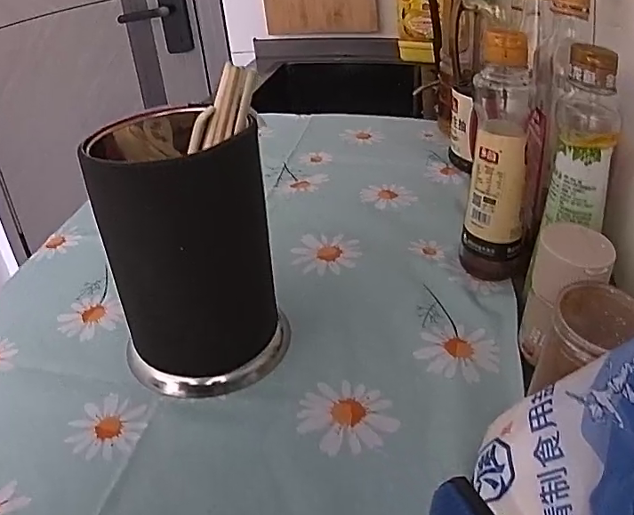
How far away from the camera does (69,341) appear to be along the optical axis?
39.9cm

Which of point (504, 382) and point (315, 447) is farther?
point (504, 382)

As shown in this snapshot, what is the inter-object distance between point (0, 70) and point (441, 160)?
138.3cm

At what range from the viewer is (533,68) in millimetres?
367

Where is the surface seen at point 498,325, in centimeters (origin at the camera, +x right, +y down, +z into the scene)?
(13.9, 4.7, 39.8)

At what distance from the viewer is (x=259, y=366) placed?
36.5 cm

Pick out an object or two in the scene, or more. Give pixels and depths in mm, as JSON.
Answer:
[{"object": "black cylindrical utensil holder", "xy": [185, 252], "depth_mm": 298}, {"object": "blue-white salt bag", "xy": [633, 446], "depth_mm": 188}, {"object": "daisy tablecloth", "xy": [267, 509], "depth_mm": 273}]

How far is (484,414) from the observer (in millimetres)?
326

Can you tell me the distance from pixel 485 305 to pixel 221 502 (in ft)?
0.832

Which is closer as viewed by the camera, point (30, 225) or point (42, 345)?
point (42, 345)

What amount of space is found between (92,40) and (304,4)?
0.593 metres

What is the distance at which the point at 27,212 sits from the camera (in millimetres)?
1669

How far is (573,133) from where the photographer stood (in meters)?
0.328

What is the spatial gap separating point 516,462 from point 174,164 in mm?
228

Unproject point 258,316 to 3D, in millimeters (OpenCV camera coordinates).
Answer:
(-38, 38, 351)

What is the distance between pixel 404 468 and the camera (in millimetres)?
295

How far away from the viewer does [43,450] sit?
305 millimetres

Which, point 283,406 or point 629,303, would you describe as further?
point 283,406
